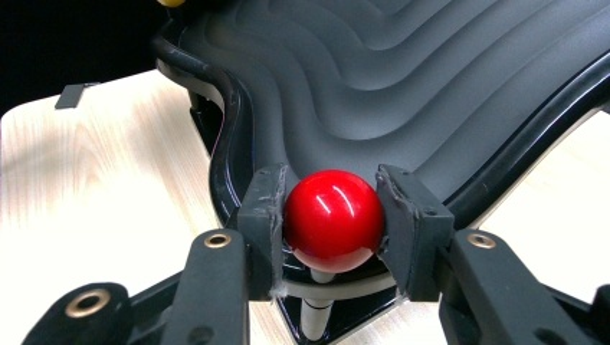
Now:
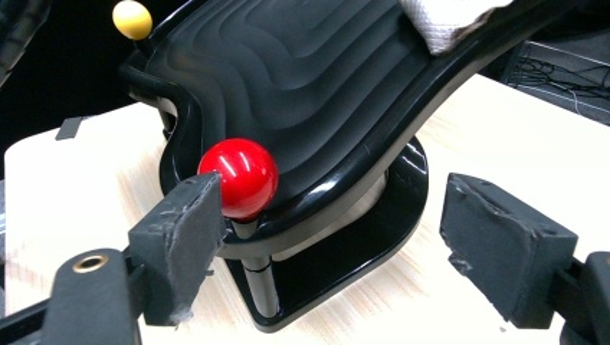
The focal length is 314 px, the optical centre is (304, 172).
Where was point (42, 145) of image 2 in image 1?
[40, 114]
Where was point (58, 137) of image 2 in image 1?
[58, 105]
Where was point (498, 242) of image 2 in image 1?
on the gripper
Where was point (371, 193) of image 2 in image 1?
hidden
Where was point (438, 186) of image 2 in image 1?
hidden
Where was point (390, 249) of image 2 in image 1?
hidden
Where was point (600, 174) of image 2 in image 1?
out of view
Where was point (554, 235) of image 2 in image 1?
on the gripper
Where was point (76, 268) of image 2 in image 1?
on the gripper
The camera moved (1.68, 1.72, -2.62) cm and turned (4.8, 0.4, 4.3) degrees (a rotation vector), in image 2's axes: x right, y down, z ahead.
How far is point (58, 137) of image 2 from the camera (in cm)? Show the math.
Same point in image 1: (58, 105)
Lens distortion: small
Without the rotation = (58, 105) rotated by (-4.8, -0.4, -4.3) degrees = (54, 150)
Parallax in y = 150 - 137 = 13 px
Pixels from centre = 150 - 172 = -22 px
Depth = (focal length · move down - pixels from centre · move ahead) / parallax = (314 · 1.72 - (-22) · (-2.62)) / 13 = (540.08 - 57.64) / 13 = 482.44 / 13 = 37.1 cm
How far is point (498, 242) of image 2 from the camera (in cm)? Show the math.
Same point in image 1: it moves with the camera, so can't triangulate
Depth ≈ 7.2 cm
